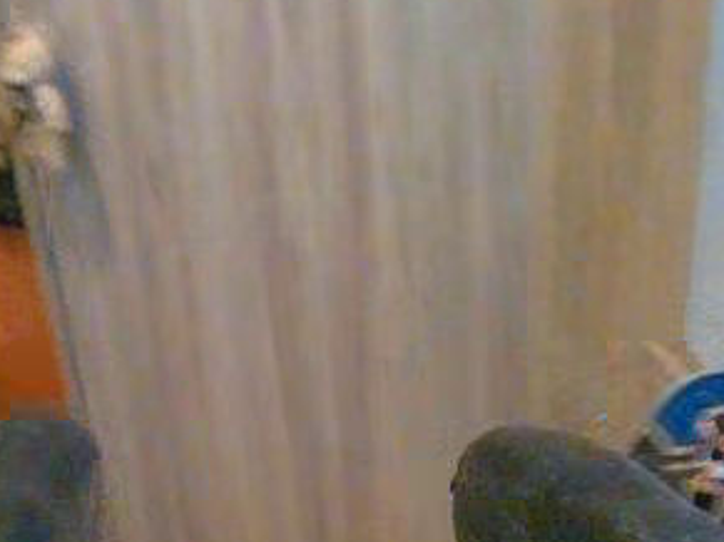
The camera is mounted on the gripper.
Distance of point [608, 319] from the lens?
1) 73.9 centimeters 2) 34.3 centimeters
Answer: 1) 73.9 centimeters
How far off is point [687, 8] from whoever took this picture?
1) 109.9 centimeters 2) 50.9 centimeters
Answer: 2) 50.9 centimeters
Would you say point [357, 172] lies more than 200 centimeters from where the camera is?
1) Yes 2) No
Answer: 2) No
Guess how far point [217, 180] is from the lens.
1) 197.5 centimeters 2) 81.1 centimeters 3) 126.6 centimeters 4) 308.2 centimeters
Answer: 2) 81.1 centimeters
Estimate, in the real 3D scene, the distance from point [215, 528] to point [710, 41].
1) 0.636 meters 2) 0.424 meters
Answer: 1) 0.636 meters
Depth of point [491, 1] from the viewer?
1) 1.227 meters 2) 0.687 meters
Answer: 2) 0.687 meters
